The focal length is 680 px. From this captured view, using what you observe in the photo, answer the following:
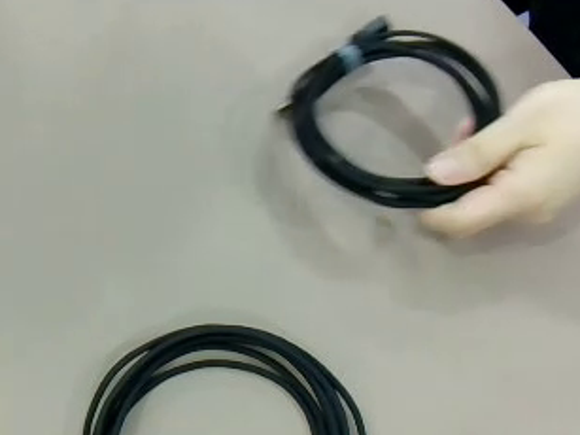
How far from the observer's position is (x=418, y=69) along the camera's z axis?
0.491 metres

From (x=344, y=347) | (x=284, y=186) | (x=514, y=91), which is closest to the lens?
(x=344, y=347)

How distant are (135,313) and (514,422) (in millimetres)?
247

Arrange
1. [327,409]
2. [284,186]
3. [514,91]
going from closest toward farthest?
[327,409] → [284,186] → [514,91]

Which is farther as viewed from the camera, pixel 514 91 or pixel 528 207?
pixel 514 91

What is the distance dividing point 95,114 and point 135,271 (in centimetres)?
11.0

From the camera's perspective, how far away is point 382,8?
1.661ft

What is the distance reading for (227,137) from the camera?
441 mm

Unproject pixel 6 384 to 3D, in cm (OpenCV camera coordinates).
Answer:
(-15.9, 9.4, 35.6)

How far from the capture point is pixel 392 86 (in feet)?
1.576

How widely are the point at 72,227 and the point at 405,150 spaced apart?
225mm

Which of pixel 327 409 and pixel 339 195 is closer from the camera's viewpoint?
pixel 327 409

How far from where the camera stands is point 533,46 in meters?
0.525

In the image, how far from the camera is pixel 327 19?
0.492m

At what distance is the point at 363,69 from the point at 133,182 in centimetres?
18.4

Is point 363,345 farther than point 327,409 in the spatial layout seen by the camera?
Yes

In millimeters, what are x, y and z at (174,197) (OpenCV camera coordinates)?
(-70, -13, 418)

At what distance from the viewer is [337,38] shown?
0.487 metres

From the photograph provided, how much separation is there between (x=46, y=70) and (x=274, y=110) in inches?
6.14

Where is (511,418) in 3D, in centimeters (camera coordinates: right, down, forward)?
(14.4, 12.3, 40.8)

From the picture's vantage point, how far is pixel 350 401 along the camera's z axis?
385mm

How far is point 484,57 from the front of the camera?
1.669 feet

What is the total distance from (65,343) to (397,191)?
218mm
